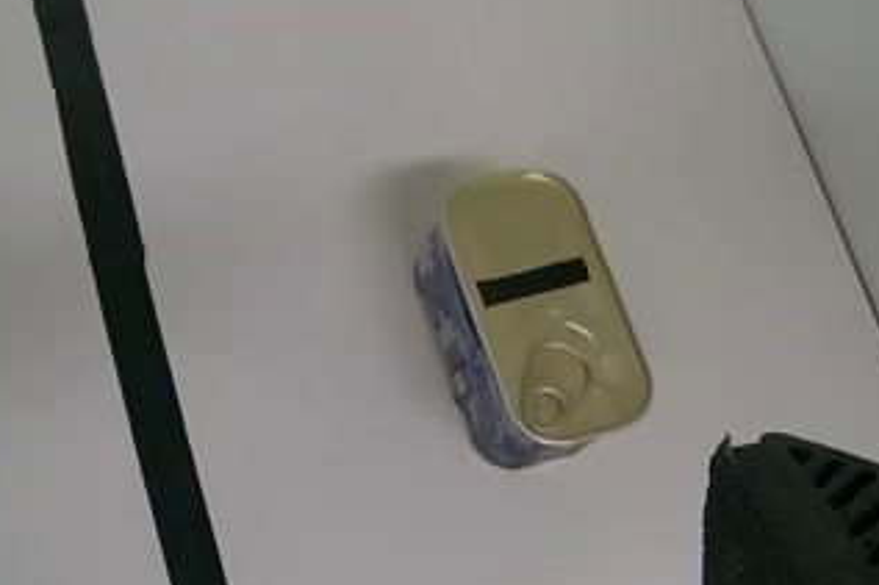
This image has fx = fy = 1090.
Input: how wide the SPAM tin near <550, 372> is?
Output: approximately 2.6 in
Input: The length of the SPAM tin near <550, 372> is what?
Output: approximately 4.0 in
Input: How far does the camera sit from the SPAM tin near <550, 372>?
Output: approximately 14.7 in
